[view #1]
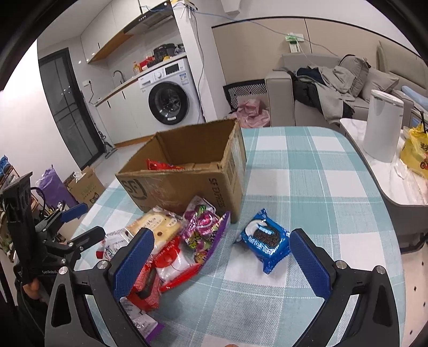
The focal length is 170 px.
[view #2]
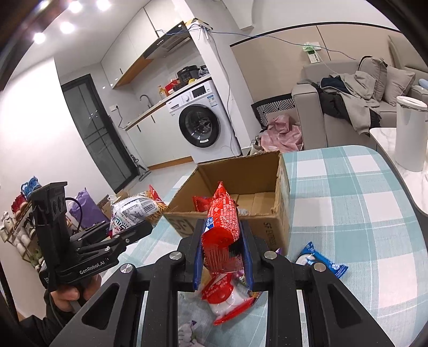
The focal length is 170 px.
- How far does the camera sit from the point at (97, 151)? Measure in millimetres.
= 2256
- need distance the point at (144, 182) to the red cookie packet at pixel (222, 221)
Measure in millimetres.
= 3003
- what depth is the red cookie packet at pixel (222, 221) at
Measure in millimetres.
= 101
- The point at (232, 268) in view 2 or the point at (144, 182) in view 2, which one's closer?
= point at (232, 268) in view 2
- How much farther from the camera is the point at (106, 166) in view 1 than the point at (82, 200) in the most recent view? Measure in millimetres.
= 994
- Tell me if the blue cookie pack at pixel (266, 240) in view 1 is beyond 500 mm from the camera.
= no
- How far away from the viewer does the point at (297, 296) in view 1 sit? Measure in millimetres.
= 163
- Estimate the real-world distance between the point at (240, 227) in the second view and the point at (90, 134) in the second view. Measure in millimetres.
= 3209
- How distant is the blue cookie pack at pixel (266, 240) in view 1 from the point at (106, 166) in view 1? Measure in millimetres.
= 2836
